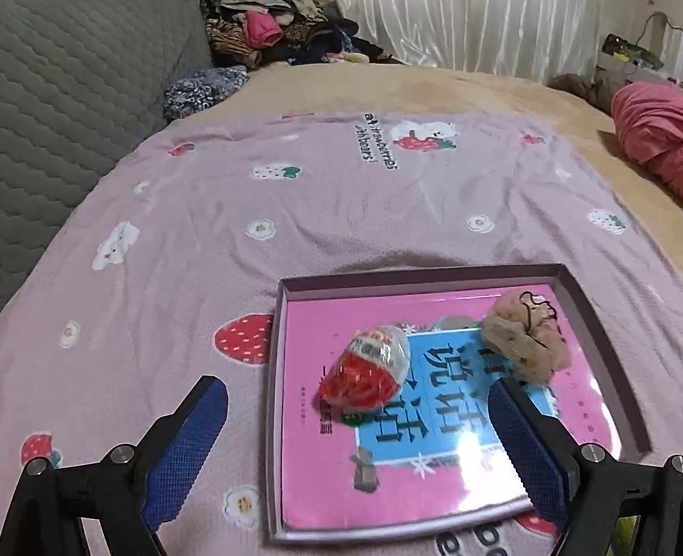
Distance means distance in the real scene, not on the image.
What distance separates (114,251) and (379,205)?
1.200 feet

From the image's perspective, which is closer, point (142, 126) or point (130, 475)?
point (130, 475)

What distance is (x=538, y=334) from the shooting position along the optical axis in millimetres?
249

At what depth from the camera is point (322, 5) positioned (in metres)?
1.77

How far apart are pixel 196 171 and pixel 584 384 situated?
62.0 cm

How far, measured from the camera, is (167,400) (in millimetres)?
267

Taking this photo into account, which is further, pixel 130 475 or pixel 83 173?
pixel 83 173

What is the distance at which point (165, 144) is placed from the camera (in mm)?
641

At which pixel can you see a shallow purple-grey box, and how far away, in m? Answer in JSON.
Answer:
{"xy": [276, 405], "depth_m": 0.253}

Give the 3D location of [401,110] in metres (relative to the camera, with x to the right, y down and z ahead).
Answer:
(0.140, -0.404, 0.765)

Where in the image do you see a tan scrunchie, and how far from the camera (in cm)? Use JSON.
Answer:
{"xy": [527, 340], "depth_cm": 24.3}

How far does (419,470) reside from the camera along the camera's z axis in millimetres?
226

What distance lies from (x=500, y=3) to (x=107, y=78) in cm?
245.2

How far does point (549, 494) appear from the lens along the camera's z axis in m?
0.06

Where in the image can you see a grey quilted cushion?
(28, 121)

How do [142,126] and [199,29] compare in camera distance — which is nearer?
[142,126]

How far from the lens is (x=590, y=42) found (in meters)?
1.82

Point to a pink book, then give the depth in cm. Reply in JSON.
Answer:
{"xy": [309, 461], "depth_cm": 23.4}

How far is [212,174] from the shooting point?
0.53 metres

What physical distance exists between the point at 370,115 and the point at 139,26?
31.38 inches

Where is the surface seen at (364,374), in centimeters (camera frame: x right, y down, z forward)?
(1.6, 6.8, 24.1)
